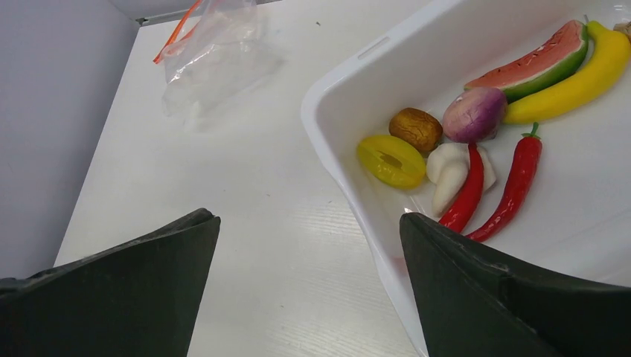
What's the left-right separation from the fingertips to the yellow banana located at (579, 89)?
right 30.1 centimeters
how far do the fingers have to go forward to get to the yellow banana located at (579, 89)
roughly 22.3 centimeters
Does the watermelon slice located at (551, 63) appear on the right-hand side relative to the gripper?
yes
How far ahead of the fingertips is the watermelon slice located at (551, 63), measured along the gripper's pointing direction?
roughly 25.6 centimeters
